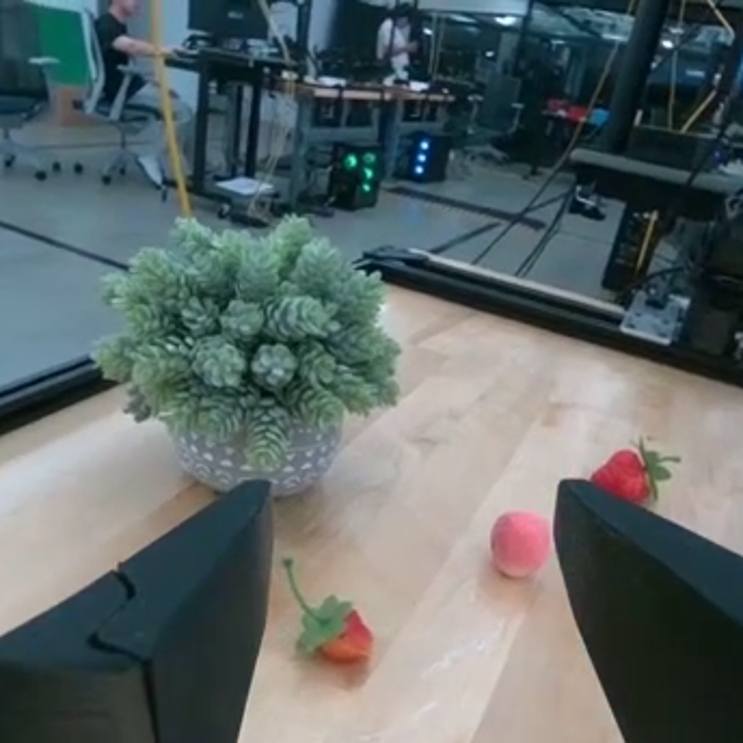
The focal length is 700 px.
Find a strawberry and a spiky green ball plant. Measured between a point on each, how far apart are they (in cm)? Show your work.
Strawberry: pixel (335, 636), depth ≈ 28.2 cm
Spiky green ball plant: pixel (253, 353), depth ≈ 32.3 cm
Difference across the image ≈ 12.3 cm
Depth difference = 32.3 − 28.2 = 4.1 cm
Total distance = √(difference across the image² + depth difference²) = √(12.3² + 4.1²) = 13.0 cm
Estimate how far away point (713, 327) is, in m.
0.68
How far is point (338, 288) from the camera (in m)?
0.34
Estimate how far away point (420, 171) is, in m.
4.51
